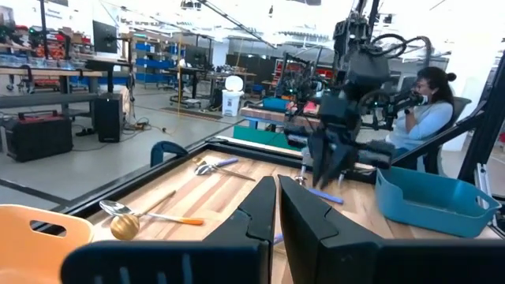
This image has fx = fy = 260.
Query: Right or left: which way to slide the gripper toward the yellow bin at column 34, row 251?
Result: The answer is left.
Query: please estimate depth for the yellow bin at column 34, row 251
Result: Roughly 285 mm.
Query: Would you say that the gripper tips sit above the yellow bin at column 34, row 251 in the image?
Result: Yes.
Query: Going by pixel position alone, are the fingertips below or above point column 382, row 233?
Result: In the camera image, the fingertips are above point column 382, row 233.
